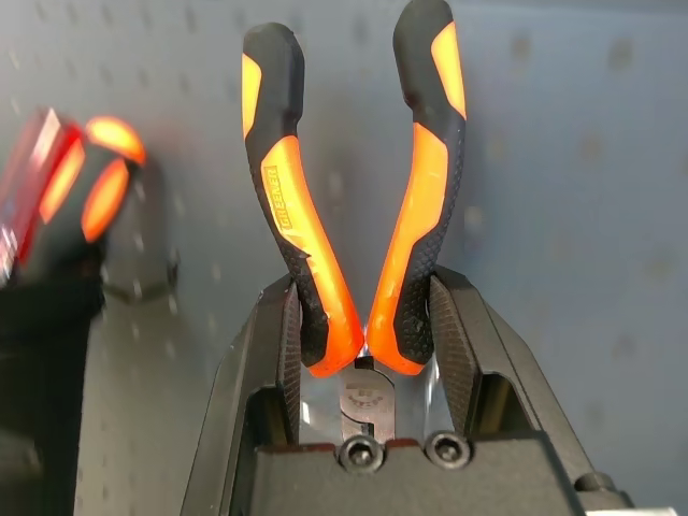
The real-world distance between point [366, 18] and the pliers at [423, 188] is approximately 84 mm.
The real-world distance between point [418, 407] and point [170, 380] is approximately 133 mm.
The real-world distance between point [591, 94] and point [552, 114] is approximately 11 mm.
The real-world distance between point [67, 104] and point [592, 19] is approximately 236 mm.
